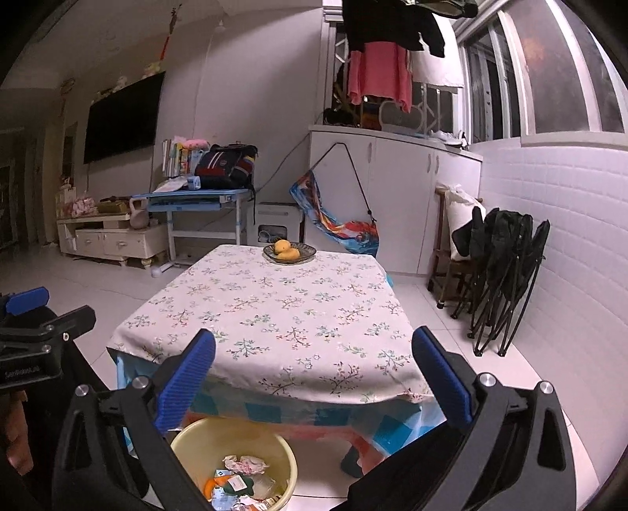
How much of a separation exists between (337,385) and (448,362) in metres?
0.244

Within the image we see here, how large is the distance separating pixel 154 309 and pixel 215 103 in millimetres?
1763

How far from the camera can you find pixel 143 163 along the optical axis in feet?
5.262

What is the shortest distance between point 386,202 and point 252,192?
82.1cm

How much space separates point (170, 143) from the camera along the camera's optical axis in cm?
137.1

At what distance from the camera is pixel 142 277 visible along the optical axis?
4.573 ft

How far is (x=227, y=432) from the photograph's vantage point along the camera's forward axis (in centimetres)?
36.0

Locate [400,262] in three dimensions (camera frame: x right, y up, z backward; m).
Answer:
(0.572, 0.008, -1.543)

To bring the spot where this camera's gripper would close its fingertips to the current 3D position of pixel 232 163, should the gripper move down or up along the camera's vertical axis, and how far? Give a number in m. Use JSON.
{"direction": "up", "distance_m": 0.602}

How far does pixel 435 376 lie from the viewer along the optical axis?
79 millimetres

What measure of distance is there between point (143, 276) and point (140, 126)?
51.44 inches

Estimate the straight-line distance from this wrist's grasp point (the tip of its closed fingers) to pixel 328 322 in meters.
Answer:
0.267

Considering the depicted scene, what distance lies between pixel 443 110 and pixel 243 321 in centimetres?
218.6

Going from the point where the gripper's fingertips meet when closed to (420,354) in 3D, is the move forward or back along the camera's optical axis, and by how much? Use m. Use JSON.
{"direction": "back", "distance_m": 0.034}

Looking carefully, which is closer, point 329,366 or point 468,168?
point 329,366

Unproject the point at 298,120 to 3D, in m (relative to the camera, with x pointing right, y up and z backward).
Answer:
(-0.114, 1.005, -1.492)

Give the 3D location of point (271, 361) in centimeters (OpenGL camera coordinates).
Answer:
(-5.5, -12.6, -29.0)

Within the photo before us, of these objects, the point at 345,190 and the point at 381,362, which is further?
the point at 345,190

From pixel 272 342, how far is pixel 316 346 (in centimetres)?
6.4

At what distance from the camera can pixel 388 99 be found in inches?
54.71

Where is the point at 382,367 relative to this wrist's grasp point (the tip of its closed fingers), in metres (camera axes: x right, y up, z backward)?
(0.089, -0.099, -0.158)

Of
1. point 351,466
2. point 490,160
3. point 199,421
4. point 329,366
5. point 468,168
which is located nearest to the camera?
point 329,366

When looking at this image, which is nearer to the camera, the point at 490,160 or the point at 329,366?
the point at 329,366

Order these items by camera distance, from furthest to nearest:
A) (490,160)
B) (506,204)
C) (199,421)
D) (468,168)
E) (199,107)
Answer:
(199,107) > (468,168) > (490,160) > (506,204) > (199,421)

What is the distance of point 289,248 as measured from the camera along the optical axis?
659mm

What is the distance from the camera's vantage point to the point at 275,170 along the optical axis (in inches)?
63.36

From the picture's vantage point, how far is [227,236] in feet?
5.153
